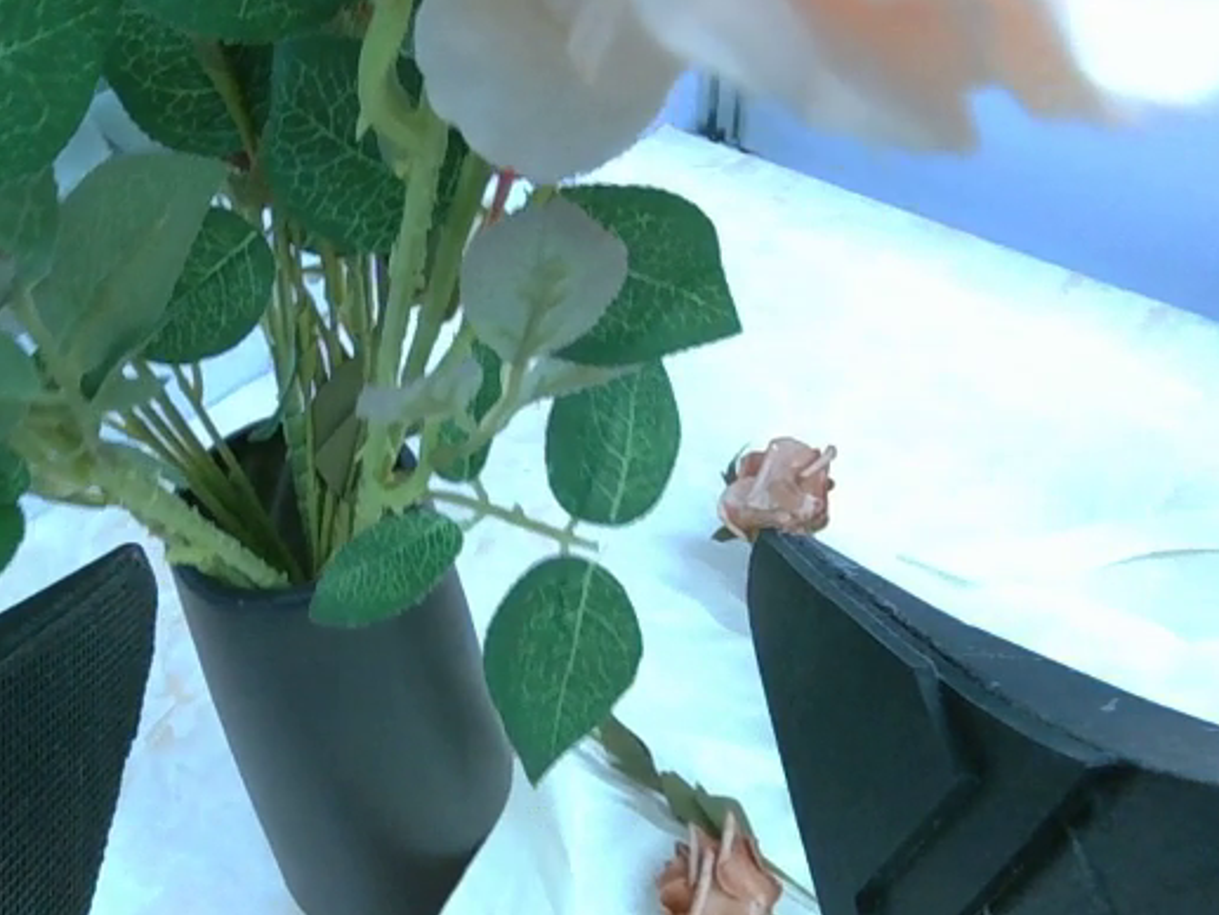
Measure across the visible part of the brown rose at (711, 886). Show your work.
Actual size ≈ 4.1 cm
Endpoints: (658, 901), (768, 872)
Size in the image = √((768 − 658)² + (901 − 872)²) = 114 px
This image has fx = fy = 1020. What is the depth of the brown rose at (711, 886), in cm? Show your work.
Distance from the camera = focal length × actual size / size in the image = 1020 × 4.1 / 114 = 36.7 cm
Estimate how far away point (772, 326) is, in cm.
63.9
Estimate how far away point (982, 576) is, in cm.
48.8
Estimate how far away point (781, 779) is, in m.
0.424
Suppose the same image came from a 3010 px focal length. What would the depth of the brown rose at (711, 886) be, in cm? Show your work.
Distance from the camera = focal length × actual size / size in the image = 3010 × 4.1 / 114 = 108.3 cm
